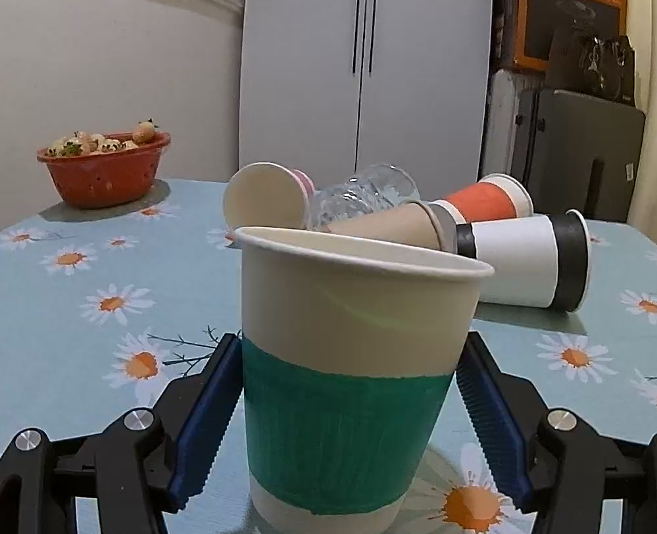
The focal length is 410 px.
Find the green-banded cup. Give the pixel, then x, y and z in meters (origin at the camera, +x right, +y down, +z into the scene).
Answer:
(353, 383), at (0.006, 0.027, 0.090)

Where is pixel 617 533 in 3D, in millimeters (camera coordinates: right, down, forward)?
(112, 109, 102)

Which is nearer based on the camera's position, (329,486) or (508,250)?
(329,486)

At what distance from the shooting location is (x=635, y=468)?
61mm

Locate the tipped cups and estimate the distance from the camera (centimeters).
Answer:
(523, 258), 24.0 centimeters

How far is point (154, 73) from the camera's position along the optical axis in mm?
997

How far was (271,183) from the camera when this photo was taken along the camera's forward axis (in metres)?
0.33

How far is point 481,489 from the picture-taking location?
13.7cm

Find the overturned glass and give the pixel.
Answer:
[365, 193]

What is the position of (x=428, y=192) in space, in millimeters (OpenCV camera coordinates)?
(410, -305, 1607)

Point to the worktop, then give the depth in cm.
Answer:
[24, 304], 23.6 cm

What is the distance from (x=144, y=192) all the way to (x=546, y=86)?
3.621 feet

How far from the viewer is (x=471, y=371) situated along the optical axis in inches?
4.05

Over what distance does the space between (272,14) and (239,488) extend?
1.68 metres

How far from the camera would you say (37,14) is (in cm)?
52.0

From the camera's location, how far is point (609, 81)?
884 mm

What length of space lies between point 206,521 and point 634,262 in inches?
17.84

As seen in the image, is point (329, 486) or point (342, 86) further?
point (342, 86)

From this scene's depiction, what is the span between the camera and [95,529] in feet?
0.35

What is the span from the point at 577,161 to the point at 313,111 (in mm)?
1016

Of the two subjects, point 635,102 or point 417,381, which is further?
point 635,102
